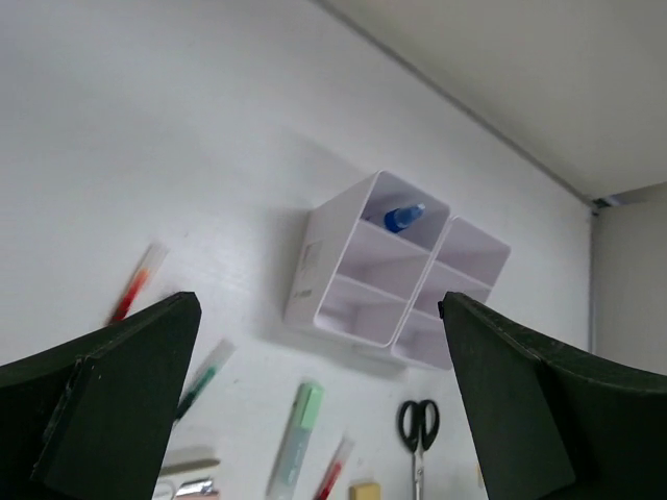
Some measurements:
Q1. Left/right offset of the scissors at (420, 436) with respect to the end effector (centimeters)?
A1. 11.1 to the right

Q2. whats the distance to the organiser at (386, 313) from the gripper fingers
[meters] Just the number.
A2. 0.296

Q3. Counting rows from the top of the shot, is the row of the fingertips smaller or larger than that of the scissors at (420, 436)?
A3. Smaller.

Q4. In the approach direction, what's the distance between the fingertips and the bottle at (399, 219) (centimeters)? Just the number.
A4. 20.4

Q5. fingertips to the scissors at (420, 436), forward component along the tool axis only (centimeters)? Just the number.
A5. 6.1

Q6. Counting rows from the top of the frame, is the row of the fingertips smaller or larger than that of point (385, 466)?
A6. Smaller.

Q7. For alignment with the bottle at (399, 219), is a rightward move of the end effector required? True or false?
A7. True.

